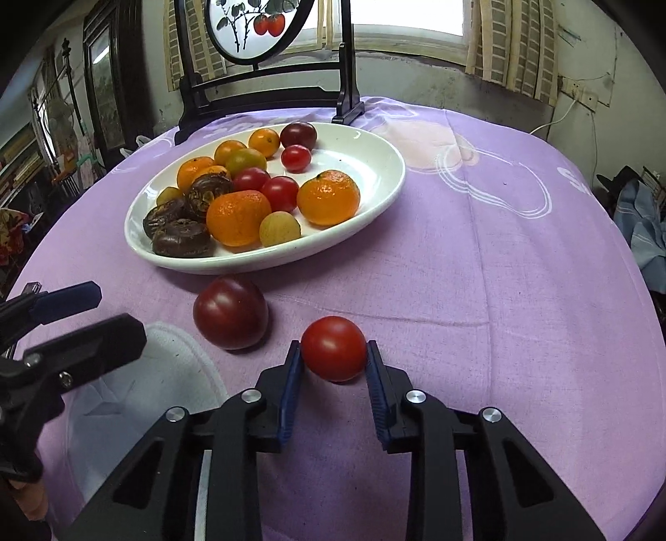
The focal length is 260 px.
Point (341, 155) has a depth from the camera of 25.9 cm.
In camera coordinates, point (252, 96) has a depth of 37.4 cm.
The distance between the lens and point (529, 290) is 14.3 cm.
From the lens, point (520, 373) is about 11.1 cm away.
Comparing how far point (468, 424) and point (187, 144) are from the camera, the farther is point (187, 144).
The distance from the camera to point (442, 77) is 65.9 cm.
